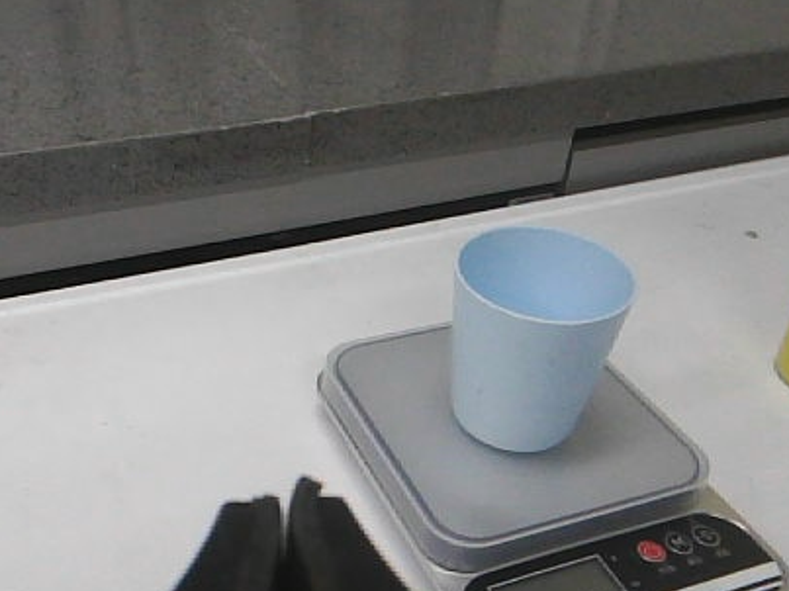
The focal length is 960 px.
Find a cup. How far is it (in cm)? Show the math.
Pixel: (543, 296)
Edge pixels: (477, 437), (564, 234)
Size in the image = sqrt((564 - 477)^2 + (437 - 234)^2) = 221 px
Physical size ≈ 9.9 cm
Depth = focal length * physical size / size in the image = 960 * 9.9 / 221 = 43.0 cm
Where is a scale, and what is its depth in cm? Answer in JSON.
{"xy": [590, 564], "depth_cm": 40.9}
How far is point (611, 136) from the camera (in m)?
0.718
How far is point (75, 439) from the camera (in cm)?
49.2
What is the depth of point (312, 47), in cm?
68.0
